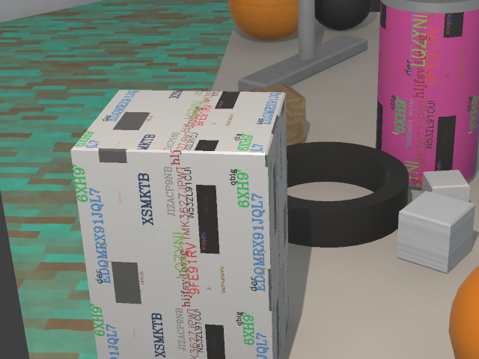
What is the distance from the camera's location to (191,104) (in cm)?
37.3

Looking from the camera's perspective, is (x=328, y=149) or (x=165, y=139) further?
(x=328, y=149)

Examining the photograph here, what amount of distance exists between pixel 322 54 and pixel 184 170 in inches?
18.90

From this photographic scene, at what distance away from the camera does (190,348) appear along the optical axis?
36.7 cm

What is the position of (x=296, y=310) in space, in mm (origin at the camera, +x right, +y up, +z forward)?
(29, -67, 441)

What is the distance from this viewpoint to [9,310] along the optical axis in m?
1.16

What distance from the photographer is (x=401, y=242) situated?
0.48 meters

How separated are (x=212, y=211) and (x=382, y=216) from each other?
187mm

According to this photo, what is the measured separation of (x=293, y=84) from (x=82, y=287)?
114.6 cm

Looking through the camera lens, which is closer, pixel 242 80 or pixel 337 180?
pixel 337 180

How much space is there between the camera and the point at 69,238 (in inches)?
78.25

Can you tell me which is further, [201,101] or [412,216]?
[412,216]

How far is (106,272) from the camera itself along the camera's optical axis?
0.36 meters

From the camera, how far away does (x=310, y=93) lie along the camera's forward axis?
2.399 feet

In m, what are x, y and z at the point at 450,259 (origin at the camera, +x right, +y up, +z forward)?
(0.113, -0.043, 0.464)

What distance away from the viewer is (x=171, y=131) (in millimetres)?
346

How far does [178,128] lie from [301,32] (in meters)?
0.44
